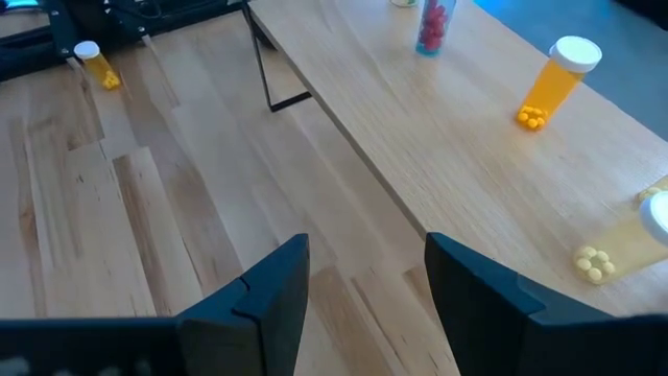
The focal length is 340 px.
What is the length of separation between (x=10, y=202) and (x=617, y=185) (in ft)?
1.897

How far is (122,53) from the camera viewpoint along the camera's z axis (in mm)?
514

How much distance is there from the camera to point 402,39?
306mm

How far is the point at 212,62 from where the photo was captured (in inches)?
19.91

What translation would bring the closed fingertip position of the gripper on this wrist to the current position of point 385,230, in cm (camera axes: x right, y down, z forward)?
(3.8, 2.7, 26.0)

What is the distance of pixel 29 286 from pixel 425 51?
437mm

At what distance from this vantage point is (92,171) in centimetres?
40.1

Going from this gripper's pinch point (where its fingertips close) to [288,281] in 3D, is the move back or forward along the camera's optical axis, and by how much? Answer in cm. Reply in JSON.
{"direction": "back", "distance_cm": 3.3}

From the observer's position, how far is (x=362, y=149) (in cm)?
24.0

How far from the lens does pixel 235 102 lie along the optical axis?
0.463m

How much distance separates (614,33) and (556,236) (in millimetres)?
2497

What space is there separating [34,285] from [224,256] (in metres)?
0.184

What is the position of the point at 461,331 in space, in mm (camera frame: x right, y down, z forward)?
(29, 35, 82)

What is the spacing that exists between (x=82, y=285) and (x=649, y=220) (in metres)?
0.438

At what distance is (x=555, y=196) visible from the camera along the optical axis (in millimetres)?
220

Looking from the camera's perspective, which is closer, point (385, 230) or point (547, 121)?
point (547, 121)

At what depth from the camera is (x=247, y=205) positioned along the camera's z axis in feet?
1.251

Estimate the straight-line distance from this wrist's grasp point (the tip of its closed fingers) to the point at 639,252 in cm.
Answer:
14.1

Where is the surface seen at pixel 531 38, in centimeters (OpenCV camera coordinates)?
(111.2, -87.8, 195.2)

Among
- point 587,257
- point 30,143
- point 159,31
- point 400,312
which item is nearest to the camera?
point 587,257

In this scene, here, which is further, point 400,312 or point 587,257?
point 400,312

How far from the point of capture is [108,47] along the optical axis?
504mm

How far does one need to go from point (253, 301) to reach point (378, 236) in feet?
1.011

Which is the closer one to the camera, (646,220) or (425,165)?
(646,220)

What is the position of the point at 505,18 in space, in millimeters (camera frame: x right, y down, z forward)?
(1008, -1044, 2052)

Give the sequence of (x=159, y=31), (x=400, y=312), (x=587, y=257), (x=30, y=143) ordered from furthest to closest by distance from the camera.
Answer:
(x=159, y=31) → (x=30, y=143) → (x=400, y=312) → (x=587, y=257)

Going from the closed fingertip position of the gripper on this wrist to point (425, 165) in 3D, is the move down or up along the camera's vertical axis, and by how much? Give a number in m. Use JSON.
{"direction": "up", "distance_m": 0.035}
